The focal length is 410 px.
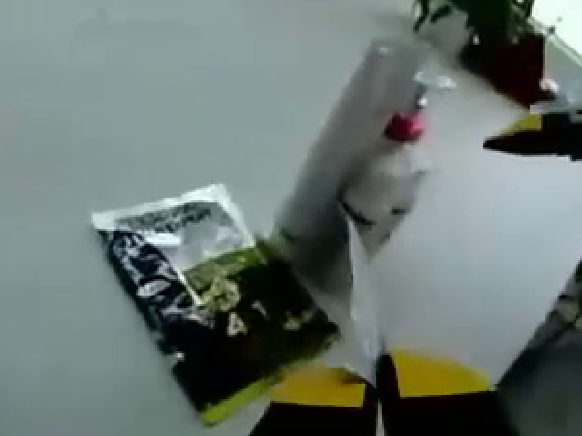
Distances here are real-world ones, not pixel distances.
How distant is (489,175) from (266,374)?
47.0 centimetres

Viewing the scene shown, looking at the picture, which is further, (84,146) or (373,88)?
(84,146)

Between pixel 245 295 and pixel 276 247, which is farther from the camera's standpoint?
pixel 276 247

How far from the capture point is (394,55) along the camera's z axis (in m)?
0.20

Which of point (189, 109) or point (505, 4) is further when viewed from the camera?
point (505, 4)

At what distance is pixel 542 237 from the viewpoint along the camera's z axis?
49.5 centimetres

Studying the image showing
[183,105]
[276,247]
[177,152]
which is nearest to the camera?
[276,247]

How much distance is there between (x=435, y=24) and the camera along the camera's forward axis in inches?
36.04

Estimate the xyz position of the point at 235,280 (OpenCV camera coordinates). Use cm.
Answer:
(-3.9, 4.4, 28.6)

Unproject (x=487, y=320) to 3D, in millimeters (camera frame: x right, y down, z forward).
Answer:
(181, 102, 349)

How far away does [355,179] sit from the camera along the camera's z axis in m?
0.25

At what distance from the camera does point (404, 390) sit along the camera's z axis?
84 millimetres

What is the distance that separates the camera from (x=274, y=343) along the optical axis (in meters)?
0.26

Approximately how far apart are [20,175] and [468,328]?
1.291ft

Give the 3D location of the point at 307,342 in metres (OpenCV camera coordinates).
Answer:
(0.009, 0.085, 0.274)

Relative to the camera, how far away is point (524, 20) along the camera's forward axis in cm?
82.0

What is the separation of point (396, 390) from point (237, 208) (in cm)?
26.4

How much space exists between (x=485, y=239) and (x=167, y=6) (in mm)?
546

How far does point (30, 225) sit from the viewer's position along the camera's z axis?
249 millimetres

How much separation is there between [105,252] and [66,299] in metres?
0.05

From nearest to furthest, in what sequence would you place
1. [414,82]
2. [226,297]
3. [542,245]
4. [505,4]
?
[414,82] → [226,297] → [542,245] → [505,4]

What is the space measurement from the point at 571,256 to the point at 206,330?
1.673 feet

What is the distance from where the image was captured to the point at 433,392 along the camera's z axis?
81 millimetres
